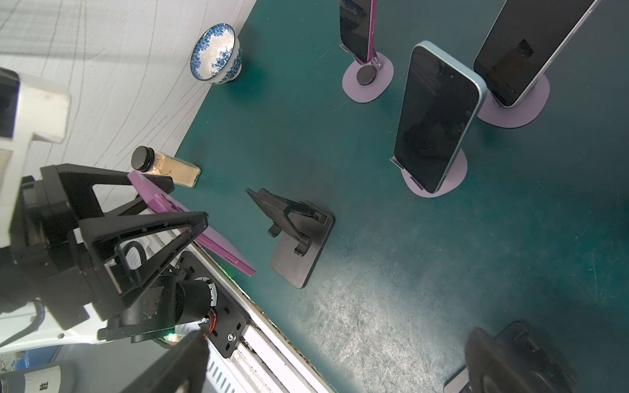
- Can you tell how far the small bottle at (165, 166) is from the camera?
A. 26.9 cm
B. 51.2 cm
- B. 51.2 cm
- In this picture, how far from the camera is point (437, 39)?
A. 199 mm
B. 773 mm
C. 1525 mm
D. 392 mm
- D. 392 mm
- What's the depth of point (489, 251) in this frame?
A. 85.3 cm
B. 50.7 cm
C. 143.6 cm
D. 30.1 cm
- D. 30.1 cm
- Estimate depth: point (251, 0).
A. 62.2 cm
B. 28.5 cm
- A. 62.2 cm
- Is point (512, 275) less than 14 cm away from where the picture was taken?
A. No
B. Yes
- A. No
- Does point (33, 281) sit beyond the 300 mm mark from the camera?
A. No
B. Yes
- A. No
